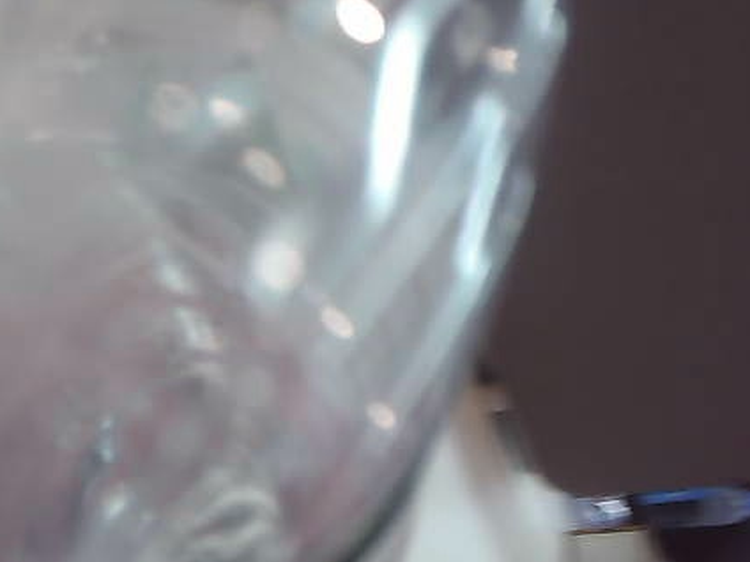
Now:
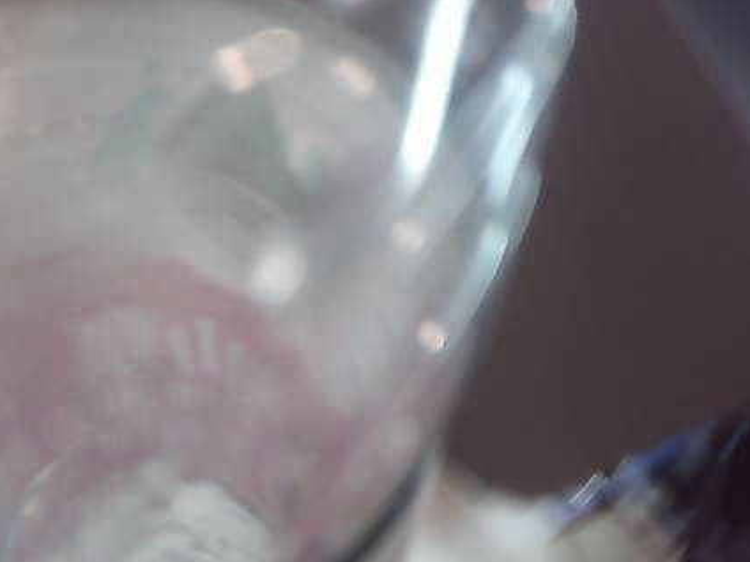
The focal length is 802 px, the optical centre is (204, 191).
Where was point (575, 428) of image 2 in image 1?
[649, 441]
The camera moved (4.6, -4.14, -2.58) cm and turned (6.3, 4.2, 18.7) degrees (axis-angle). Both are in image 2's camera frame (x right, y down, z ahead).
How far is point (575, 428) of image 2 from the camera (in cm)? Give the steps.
Same point in image 1: (649, 441)
Lens distortion: small
Corrected for the turn = (649, 441) rotated by (-6.3, -4.2, -18.7) degrees = (657, 380)
Shift in x = 657 - 575 = 82 px
Pixels from centre = 657 - 204 = 453 px
Depth = (focal length * move right - pixels from centre * move ahead) / shift = (802 * 4.6 - 453 * (-2.58)) / 82 = (3689.2 - (-1168.74)) / 82 = 4857.94 / 82 = 59.2 cm
